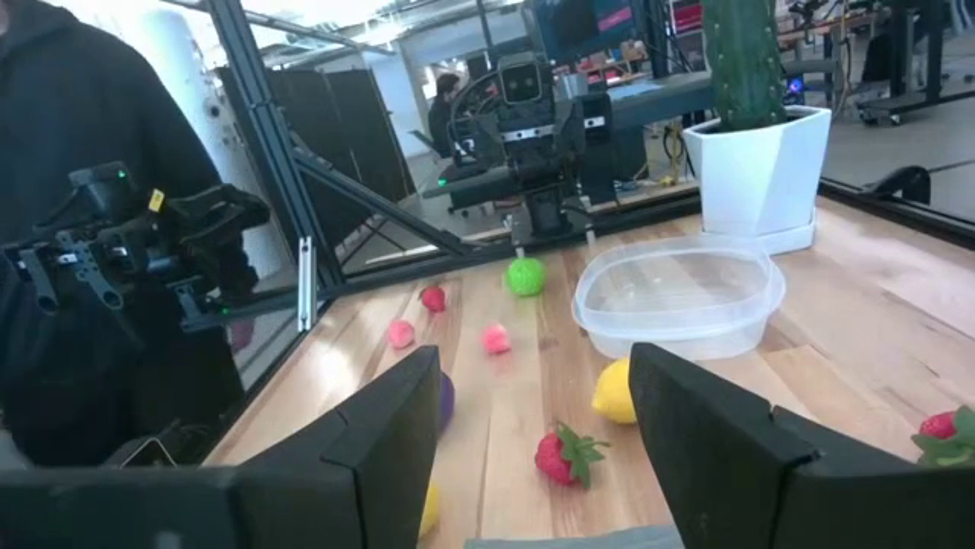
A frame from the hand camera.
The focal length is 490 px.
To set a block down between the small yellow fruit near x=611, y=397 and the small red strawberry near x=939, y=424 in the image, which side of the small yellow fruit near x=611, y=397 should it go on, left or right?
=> right
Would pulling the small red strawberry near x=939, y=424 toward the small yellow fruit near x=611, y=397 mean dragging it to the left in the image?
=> yes
